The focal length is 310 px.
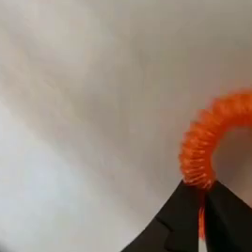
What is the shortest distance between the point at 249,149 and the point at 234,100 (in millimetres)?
19

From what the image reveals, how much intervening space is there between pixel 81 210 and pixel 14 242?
4.3cm

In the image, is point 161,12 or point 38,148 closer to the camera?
point 161,12

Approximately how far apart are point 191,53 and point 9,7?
58mm

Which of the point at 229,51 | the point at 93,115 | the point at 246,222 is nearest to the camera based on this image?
the point at 246,222

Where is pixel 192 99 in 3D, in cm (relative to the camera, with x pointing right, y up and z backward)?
(2.2, 0.9, -9.8)

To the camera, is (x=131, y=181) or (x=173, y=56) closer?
(x=173, y=56)

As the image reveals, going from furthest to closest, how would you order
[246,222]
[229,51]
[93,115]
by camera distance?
1. [93,115]
2. [229,51]
3. [246,222]

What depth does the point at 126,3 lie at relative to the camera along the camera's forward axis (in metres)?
0.09

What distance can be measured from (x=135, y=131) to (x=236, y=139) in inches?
1.37

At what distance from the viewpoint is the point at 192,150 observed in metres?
0.10

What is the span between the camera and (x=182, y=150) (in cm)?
10.4

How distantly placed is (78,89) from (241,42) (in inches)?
2.16

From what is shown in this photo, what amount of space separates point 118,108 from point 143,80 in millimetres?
14

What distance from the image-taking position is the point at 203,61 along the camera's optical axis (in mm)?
92

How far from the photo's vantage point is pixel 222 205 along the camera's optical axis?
78 mm

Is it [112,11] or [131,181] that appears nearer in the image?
[112,11]

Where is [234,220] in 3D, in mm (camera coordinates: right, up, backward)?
(26, -23, -69)

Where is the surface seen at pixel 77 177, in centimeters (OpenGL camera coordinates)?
(-1.8, -2.0, -12.3)

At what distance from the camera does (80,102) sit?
0.359 feet

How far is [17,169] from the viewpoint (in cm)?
13.0

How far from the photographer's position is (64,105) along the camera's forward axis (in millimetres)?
112

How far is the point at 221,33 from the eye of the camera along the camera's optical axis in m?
0.09
